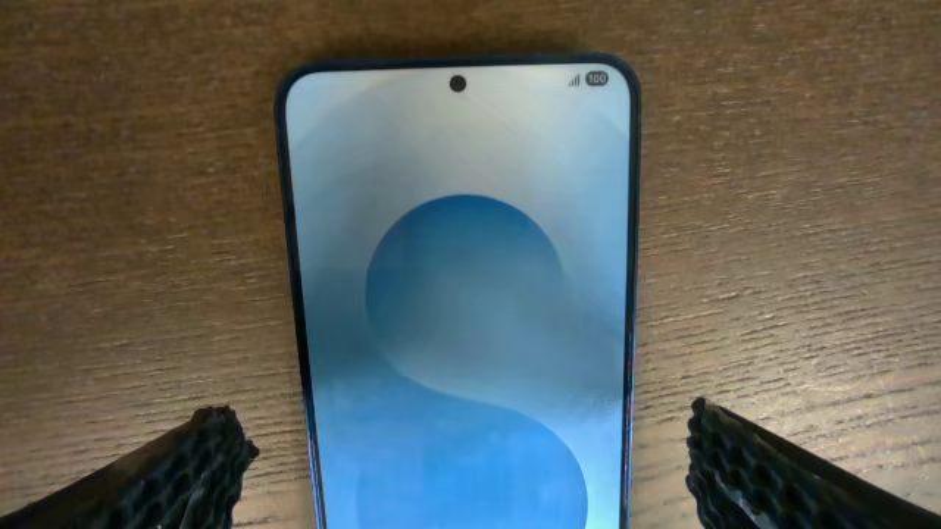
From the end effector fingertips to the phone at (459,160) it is 0.056 meters.
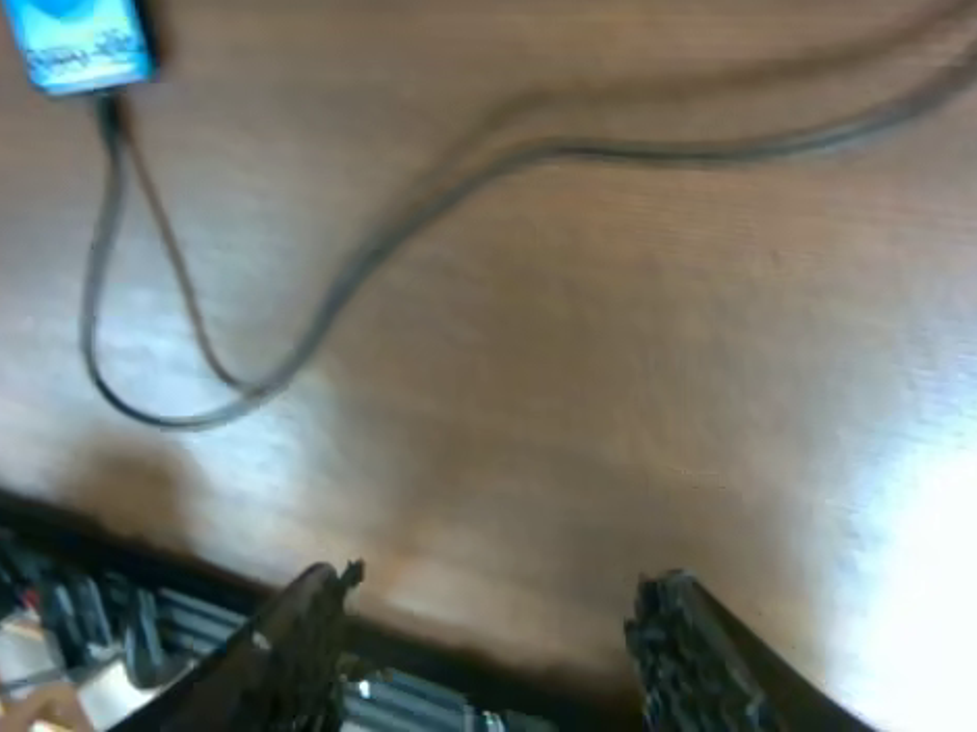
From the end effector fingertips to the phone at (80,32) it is 0.308 meters.
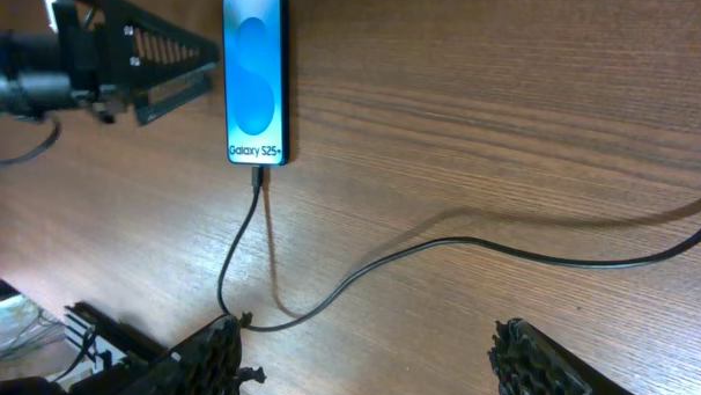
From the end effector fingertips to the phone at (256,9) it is 0.327 meters.
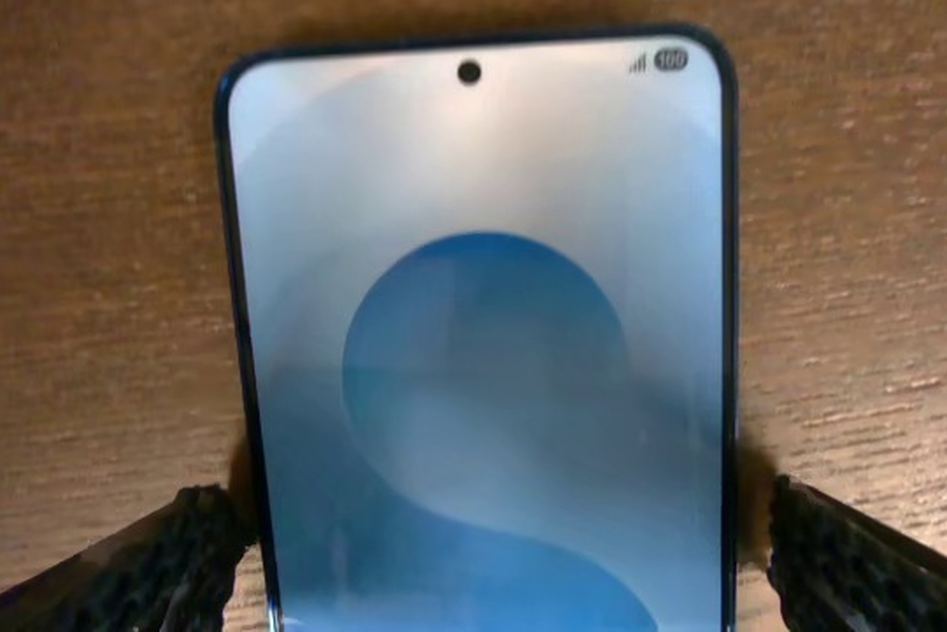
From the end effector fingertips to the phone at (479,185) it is 0.054 meters.
